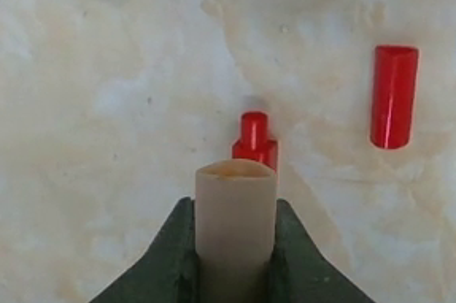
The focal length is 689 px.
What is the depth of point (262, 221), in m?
0.11
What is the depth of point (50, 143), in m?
0.27
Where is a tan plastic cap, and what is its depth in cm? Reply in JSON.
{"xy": [235, 226], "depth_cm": 10.7}
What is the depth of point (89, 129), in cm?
25.8
